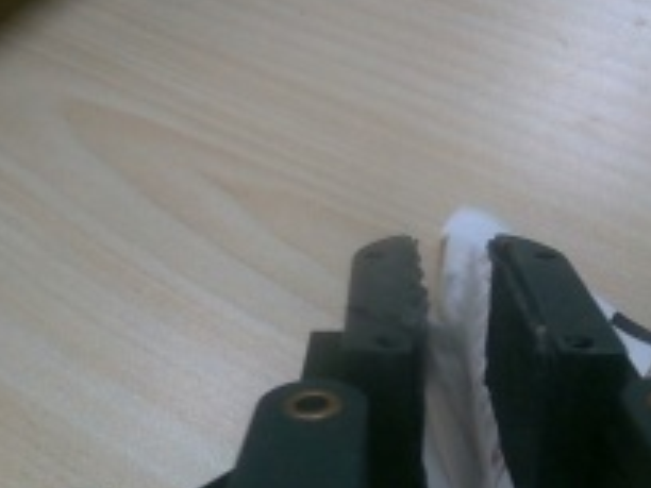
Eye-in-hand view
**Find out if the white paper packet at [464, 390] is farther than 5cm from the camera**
yes

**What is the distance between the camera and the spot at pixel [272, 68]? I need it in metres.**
Maybe 0.188m.

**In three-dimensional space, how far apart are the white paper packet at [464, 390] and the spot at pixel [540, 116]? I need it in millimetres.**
My estimate is 102mm.

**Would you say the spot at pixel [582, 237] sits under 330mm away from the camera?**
yes

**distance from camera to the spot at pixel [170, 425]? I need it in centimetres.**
Roughly 12.9cm.

